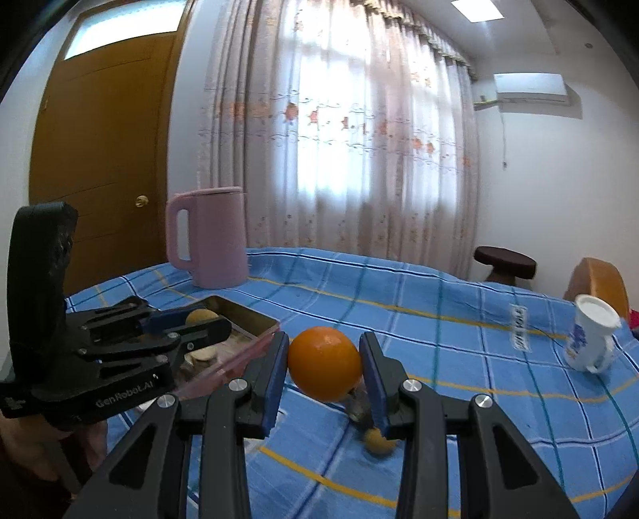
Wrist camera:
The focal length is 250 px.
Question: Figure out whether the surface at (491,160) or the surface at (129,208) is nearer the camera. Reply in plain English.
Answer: The surface at (129,208) is the nearer one.

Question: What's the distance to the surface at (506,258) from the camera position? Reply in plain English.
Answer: The depth is 1.55 m.

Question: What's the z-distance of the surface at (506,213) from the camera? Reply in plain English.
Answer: The camera is 1.84 m from the surface at (506,213).

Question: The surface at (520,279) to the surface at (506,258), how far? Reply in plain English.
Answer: Close to 0.27 m.

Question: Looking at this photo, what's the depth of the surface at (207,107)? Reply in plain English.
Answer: Approximately 0.79 m.

